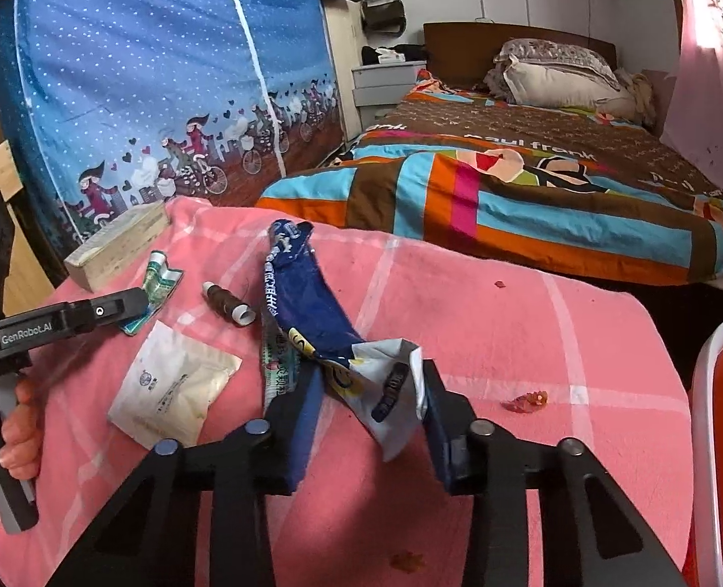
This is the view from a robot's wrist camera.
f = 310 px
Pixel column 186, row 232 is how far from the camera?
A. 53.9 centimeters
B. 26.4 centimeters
B.
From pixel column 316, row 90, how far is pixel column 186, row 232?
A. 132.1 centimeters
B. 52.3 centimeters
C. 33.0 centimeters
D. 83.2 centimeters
A.
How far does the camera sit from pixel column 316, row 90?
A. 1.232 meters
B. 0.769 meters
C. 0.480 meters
A.
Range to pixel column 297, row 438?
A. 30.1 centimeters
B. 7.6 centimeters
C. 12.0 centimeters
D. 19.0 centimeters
B.
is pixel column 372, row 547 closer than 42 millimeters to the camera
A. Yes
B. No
B.
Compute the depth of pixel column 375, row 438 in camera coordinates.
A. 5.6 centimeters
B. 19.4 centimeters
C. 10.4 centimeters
C.
